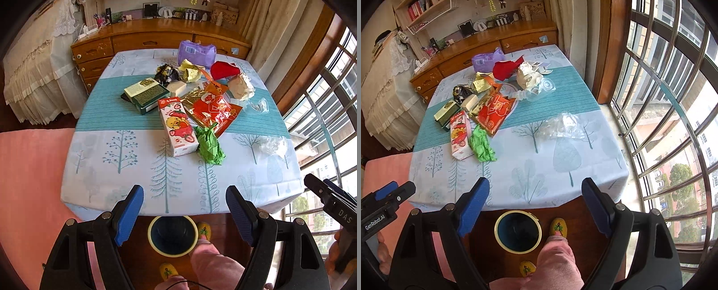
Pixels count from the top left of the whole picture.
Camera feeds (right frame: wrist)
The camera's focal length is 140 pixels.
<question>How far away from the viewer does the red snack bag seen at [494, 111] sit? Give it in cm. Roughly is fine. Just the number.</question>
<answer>35</answer>
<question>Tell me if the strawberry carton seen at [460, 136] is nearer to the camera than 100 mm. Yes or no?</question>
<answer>No</answer>
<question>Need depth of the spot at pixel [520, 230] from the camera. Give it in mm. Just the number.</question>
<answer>742</answer>
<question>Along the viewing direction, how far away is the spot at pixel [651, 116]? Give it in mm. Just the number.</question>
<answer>988</answer>
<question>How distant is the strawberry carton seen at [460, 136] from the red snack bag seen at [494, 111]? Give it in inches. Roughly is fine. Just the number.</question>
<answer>4</answer>
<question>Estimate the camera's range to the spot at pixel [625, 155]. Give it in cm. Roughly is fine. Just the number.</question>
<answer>61</answer>
